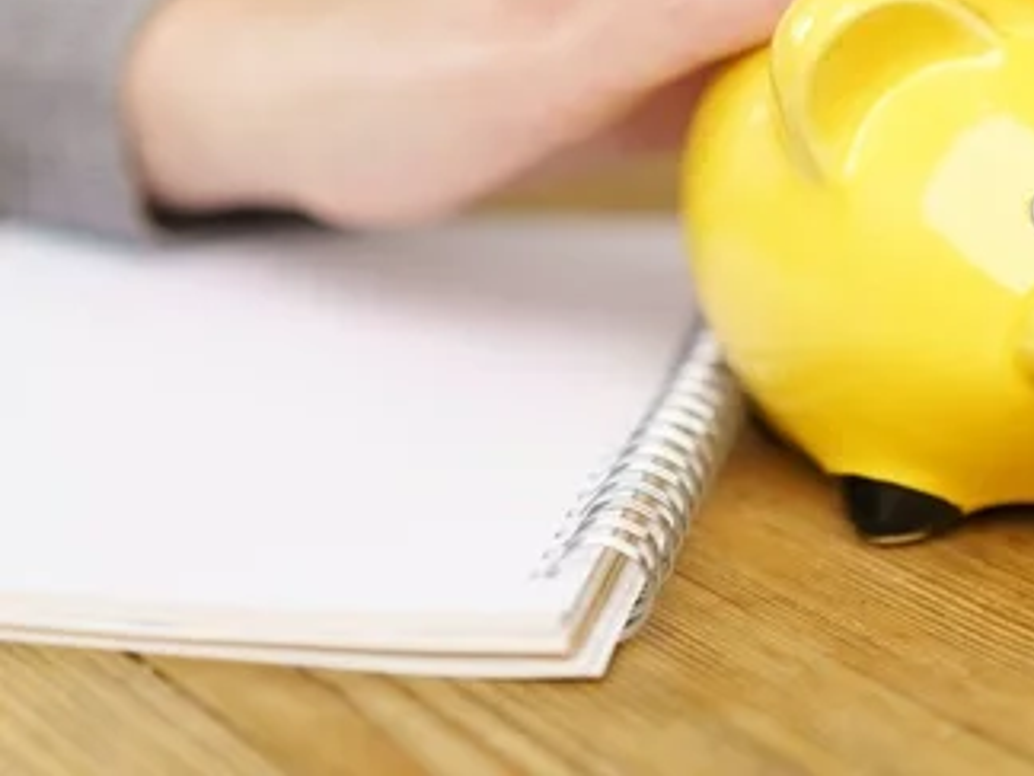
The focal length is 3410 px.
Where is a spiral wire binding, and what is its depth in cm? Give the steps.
Location: (659, 477)
Endpoints: (623, 637), (722, 359)
Size in the image = sqrt((722 - 623)^2 + (637 - 359)^2) = 295 px
Physical size ≈ 4.4 cm
Distance = focal length * physical size / size in the image = 3410 * 4.4 / 295 = 50.9 cm
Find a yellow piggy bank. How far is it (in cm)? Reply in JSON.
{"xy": [994, 234], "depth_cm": 48.6}
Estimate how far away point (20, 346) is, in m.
0.564
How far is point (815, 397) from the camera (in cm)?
50.6
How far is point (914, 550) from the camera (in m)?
0.506
